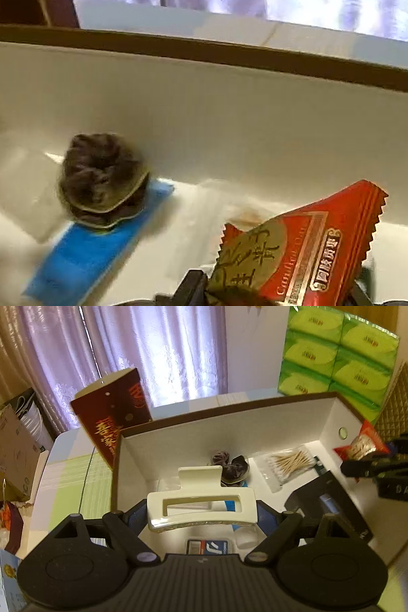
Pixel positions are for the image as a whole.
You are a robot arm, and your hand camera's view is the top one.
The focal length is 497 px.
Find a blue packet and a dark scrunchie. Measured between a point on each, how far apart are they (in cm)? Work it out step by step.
Blue packet: at (93, 261), depth ≈ 26.2 cm
Dark scrunchie: at (101, 174), depth ≈ 27.7 cm
Gap across the image ≈ 4.8 cm
Depth gap = 27.7 − 26.2 = 1.5 cm
Total distance = √(gap across the image² + depth gap²) = √(4.8² + 1.5²) = 5.0 cm
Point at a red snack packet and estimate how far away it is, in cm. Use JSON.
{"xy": [296, 268], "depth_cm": 11.2}
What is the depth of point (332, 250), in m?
0.113
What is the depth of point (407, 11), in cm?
123.2
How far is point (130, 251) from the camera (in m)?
0.280
